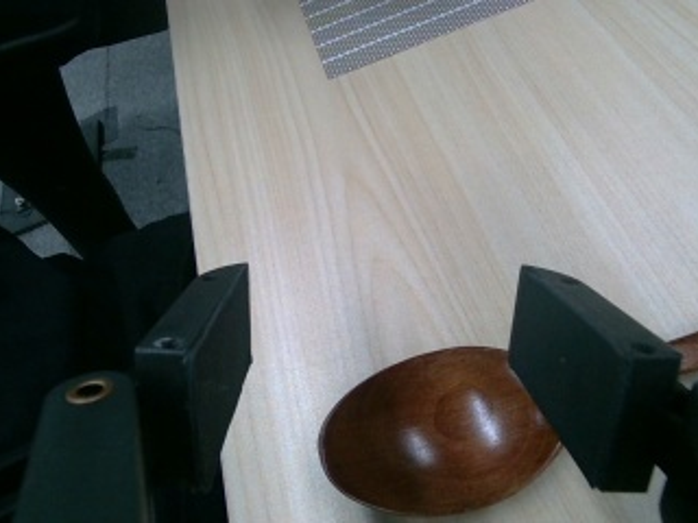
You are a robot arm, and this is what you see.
Of the two, the table at (x=439, y=164) and point (x=280, y=410), which is closest to the camera?

Point (x=280, y=410).

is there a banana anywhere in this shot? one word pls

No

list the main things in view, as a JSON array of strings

["wooden spoon", "table", "woven placemat", "gripper jaws", "grey floor"]

What depth does the camera see point (x=389, y=62) at, in inches?

9 inches.

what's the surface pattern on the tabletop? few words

pale wood grain

